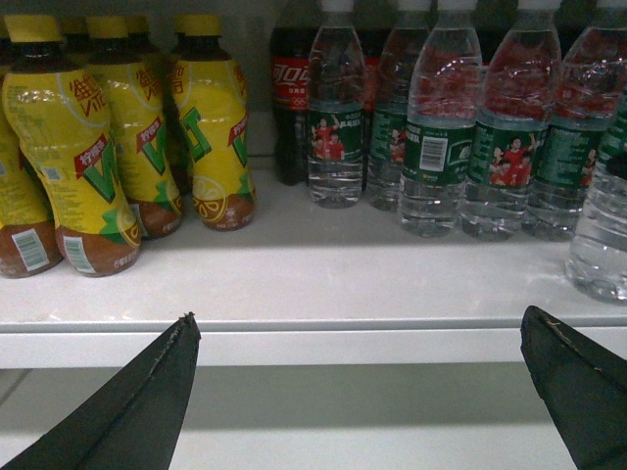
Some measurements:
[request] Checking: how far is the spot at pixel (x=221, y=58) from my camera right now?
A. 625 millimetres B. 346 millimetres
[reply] B
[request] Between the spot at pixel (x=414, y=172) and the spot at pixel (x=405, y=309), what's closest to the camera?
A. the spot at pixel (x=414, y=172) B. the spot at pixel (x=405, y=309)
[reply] B
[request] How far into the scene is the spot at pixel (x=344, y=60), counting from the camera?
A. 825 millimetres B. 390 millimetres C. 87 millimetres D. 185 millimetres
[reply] B
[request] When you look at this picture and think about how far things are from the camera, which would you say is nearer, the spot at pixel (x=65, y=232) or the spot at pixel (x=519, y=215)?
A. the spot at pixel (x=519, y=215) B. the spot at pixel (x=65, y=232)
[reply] B
